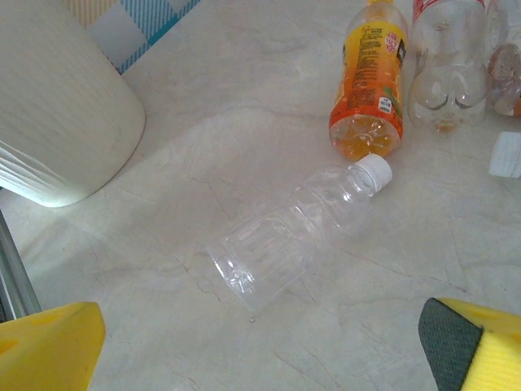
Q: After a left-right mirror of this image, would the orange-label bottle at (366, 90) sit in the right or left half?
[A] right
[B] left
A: [B]
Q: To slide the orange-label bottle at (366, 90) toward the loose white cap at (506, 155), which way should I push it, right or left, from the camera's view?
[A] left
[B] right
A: [B]
